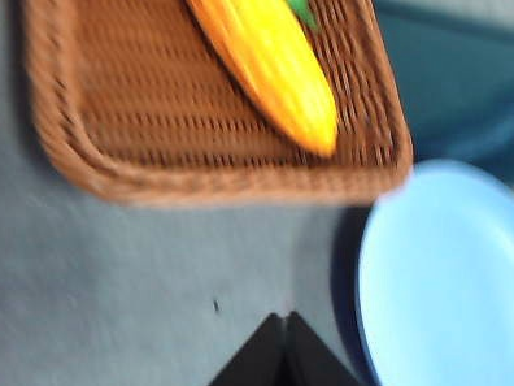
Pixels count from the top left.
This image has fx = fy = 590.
Please check if the fingers are aligned to the corn at 256,33 within 0.69 inches. Return JSON.
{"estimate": false}
How far forward along the gripper's axis does the brown wicker basket at 69,122 sit relative to the gripper's fingertips in inches? No need to be exact. Return JSON.
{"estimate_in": 5}
remaining gripper advance to the corn at 256,33 in inches? No need to be exact. Return JSON.
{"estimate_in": 9}
In this picture, the brown wicker basket at 69,122 is left of the gripper or right? Return JSON.
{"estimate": "left"}
